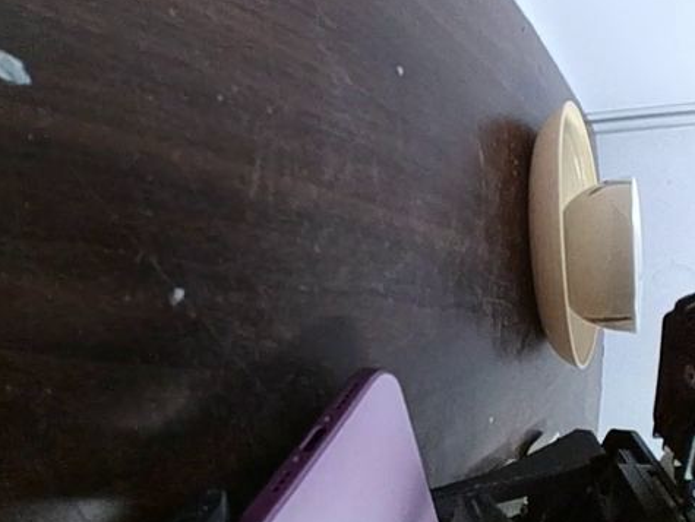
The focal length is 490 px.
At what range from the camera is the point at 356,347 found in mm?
146

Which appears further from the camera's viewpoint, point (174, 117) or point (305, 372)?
point (305, 372)

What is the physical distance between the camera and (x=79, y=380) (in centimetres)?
7.7

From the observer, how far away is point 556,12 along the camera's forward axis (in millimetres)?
396

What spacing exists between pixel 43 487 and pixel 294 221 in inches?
3.37

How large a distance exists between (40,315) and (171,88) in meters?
0.053

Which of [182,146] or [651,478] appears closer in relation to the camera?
[182,146]

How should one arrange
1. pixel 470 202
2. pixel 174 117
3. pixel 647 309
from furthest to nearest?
pixel 647 309 > pixel 470 202 > pixel 174 117

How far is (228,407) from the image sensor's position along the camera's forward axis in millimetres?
105

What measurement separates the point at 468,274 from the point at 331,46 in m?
0.121

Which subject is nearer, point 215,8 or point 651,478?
point 215,8

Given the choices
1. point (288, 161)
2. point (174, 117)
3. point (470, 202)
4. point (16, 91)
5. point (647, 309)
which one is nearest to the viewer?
point (16, 91)

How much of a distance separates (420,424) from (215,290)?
0.109 m

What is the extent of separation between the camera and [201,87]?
0.102 meters

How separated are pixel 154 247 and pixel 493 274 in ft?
0.629

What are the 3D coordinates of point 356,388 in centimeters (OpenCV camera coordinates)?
(0.2, 3.3, 12.6)

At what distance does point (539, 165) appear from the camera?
0.926 feet

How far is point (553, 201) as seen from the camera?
26.5 centimetres

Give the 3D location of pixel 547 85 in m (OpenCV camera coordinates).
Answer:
(0.180, -0.157, 0.399)

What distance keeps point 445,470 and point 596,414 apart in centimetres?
54.5

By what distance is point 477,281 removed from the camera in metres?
0.228

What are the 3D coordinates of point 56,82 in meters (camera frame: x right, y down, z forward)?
(-0.052, -0.032, 0.074)

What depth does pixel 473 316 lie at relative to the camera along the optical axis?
223 mm
